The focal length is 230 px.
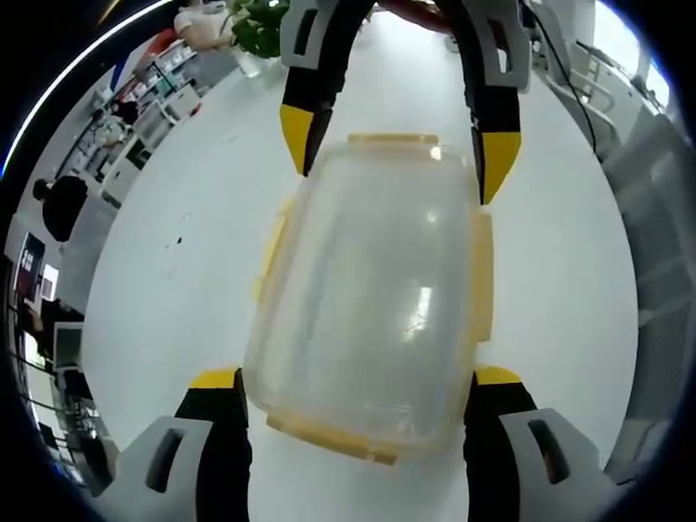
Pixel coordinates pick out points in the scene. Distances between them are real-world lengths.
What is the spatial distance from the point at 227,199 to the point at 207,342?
0.182 m

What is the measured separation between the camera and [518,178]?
7.28 inches

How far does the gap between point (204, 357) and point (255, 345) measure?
0.072 metres

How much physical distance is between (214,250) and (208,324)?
0.286 ft

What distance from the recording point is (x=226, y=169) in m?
0.301

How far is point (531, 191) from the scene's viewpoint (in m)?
0.176

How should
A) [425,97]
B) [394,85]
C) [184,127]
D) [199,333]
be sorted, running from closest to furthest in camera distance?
1. [199,333]
2. [425,97]
3. [394,85]
4. [184,127]

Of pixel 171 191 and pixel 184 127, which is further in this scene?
pixel 184 127

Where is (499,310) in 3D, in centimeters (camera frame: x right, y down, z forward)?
(11.1, 3.7, 14.9)

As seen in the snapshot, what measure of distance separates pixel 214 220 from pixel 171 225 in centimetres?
12.7

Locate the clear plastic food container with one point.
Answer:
(370, 294)

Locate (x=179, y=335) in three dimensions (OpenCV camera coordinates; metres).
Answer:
(-0.207, 0.088, 0.207)

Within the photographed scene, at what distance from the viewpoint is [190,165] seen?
1.164 feet

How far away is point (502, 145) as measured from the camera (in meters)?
0.089

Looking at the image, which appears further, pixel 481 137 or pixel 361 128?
pixel 361 128

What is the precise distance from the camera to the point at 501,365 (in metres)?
0.133

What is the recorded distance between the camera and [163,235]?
0.952ft

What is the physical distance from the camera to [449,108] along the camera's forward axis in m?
0.247

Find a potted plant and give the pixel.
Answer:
(256, 27)

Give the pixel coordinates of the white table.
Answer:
[163, 272]
